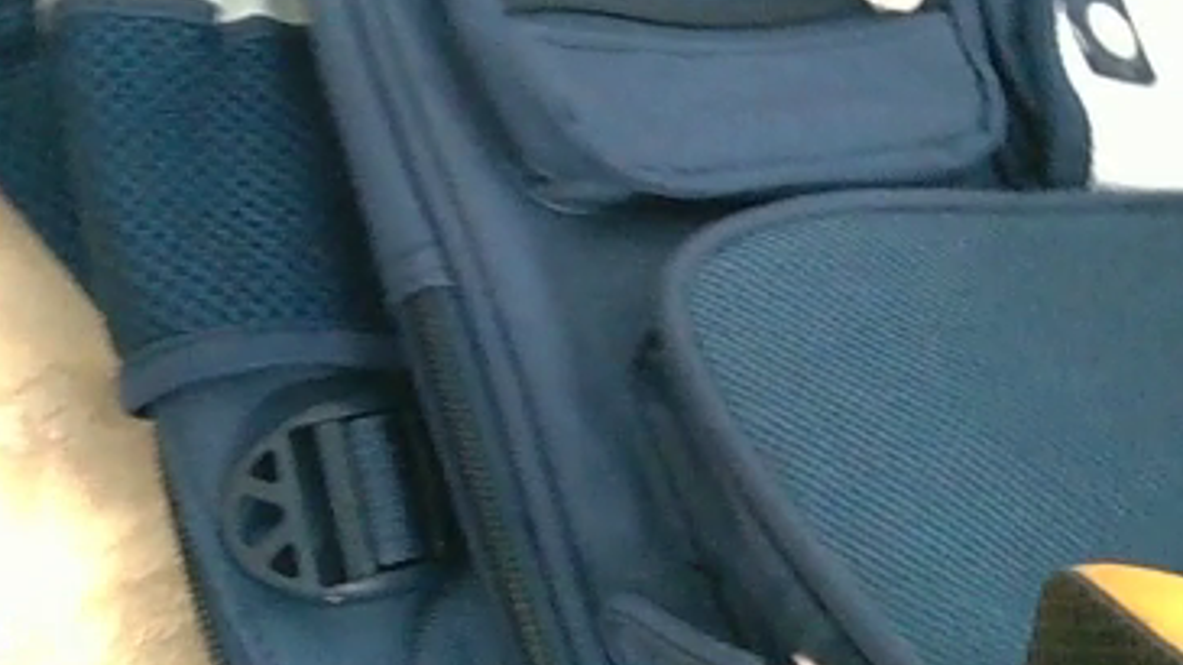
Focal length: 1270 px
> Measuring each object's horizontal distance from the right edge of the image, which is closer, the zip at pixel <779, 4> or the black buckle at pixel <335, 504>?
The zip
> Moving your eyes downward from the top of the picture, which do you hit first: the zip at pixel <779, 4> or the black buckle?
The zip
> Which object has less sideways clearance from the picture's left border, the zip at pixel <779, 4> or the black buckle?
The black buckle
